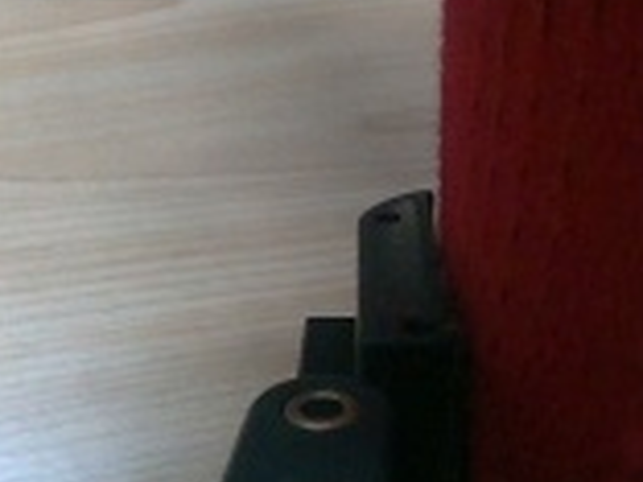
> Which is closer to where the photo was taken from, pixel (228, 389) or pixel (603, 451)?
pixel (603, 451)
> What's the camera's distance to pixel (434, 175)?
roughly 21.2 centimetres
> What's the distance to pixel (92, 183) from the camera position?
roughly 20.0 centimetres
> How far does pixel (100, 236) lie from the point of view of this shot?
roughly 19.2 centimetres
> Please tell me the depth of pixel (199, 212) as seen from the camera.
roughly 19.9 centimetres
